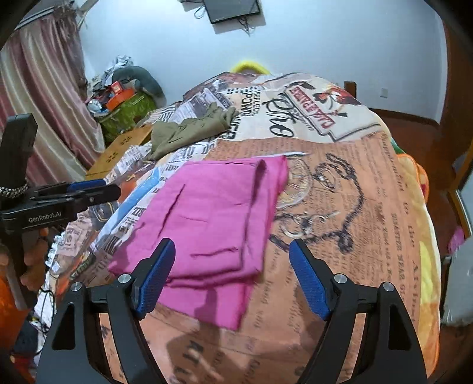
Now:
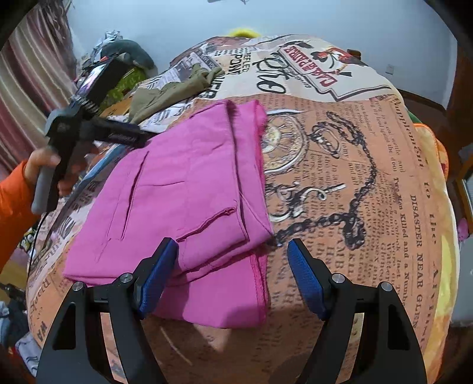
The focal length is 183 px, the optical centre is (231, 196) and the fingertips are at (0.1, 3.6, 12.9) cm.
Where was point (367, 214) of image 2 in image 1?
[355, 231]
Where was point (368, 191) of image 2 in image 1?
[355, 214]
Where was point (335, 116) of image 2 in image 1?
[333, 157]
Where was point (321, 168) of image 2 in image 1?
[322, 200]
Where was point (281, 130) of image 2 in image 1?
[292, 171]
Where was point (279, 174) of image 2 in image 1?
[294, 206]
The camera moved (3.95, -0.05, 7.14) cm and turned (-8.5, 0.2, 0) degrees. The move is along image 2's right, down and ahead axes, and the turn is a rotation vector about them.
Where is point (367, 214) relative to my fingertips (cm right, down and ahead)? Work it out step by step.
Match in image 1: (355, 231)
Lens distortion: too large to triangulate
Depth by eye ≈ 13.2 cm
Right of the camera ≈ 12.5 cm
Down from the camera ≈ 1.7 cm
From the fingertips = (right, down, depth) - fingertips = (12.5, 1.7, 13.2) - (0.1, 3.6, 12.9) = (12.4, -1.9, 0.3) cm
Between the fingers? no
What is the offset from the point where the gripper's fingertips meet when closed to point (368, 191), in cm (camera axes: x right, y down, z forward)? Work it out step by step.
Match in image 1: (355, 214)
Lens distortion: too large to triangulate
Depth by eye ≈ 14.8 cm
Right of the camera ≈ 14.0 cm
Down from the camera ≈ -0.5 cm
From the fingertips = (right, down, depth) - fingertips = (14.0, -0.5, 14.8) - (0.1, 3.6, 12.9) = (13.9, -4.1, 1.9) cm
Between the fingers? no
